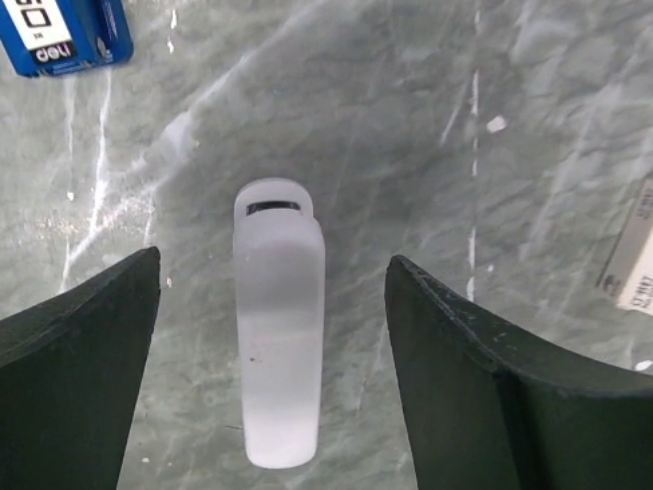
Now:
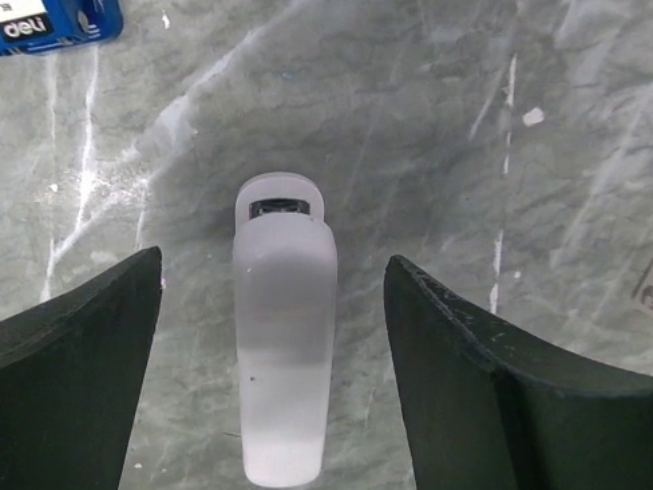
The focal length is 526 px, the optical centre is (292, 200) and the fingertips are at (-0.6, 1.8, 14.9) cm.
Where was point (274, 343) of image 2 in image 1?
[270, 332]
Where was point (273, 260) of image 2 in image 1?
[268, 252]
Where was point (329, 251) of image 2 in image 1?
[318, 243]
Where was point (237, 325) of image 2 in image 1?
[237, 319]
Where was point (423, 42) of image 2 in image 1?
[396, 60]
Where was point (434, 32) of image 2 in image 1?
[405, 52]
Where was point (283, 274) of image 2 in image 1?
[277, 266]
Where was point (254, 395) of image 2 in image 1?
[254, 376]
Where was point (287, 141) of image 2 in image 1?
[278, 150]
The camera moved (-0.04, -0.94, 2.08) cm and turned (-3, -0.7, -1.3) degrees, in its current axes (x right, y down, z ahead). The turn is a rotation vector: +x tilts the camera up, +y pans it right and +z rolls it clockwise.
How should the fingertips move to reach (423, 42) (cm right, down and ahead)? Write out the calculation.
Same point in image 1: (396, 60)
Lens distortion: small
Without the rotation = (396, 60) rotated by (3, 0.7, 1.3) degrees = (408, 32)
Parallax in x = 408 - 423 = -15 px
Pixels from centre = 408 - 292 = 116 px
Depth = (focal length · move right - pixels from centre · move ahead) / parallax = (526 · (-0.04) - 116 · 2.08) / (-15) = (-21.04 - 241.28) / (-15) = -262.32 / (-15) = 17.5 cm
Right of the camera = (x - centre x) · depth / focal length = (423 - 292) · 17.5 / 526 = 4.4 cm
Down from the camera = (y - centre y) · depth / focal length = (42 - 200) · 17.5 / 526 = -5.3 cm
Offset = (right, down, depth) - fingertips = (4.4, -5.3, 17.5) - (-0.6, 1.8, 14.9) = (5.0, -7.1, 2.6) cm
Between the fingers? no
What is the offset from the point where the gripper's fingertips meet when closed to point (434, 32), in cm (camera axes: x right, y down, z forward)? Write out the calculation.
Same point in image 1: (405, 52)
Lens distortion: small
Without the rotation = (405, 52) rotated by (3, 0.7, 1.3) degrees = (417, 24)
Parallax in x = 417 - 434 = -17 px
Pixels from centre = 417 - 292 = 125 px
Depth = (focal length · move right - pixels from centre · move ahead) / parallax = (526 · (-0.04) - 125 · 2.08) / (-17) = (-21.04 - 260) / (-17) = -281.04 / (-17) = 16.5 cm
Right of the camera = (x - centre x) · depth / focal length = (434 - 292) · 16.5 / 526 = 4.5 cm
Down from the camera = (y - centre y) · depth / focal length = (32 - 200) · 16.5 / 526 = -5.3 cm
Offset = (right, down, depth) - fingertips = (4.5, -5.3, 16.5) - (-0.6, 1.8, 14.9) = (5.1, -7.1, 1.6) cm
Between the fingers? no
